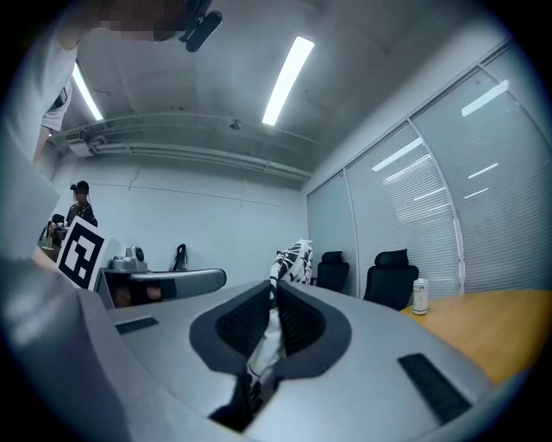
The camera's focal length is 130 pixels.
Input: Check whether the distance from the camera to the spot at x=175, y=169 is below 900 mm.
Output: No
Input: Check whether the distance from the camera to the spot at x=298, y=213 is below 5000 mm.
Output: Yes
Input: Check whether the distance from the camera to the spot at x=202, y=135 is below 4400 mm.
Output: Yes
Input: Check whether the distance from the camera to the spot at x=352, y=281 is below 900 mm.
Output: No
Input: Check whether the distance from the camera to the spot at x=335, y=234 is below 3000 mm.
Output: Yes
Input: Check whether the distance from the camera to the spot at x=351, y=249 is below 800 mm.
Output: No
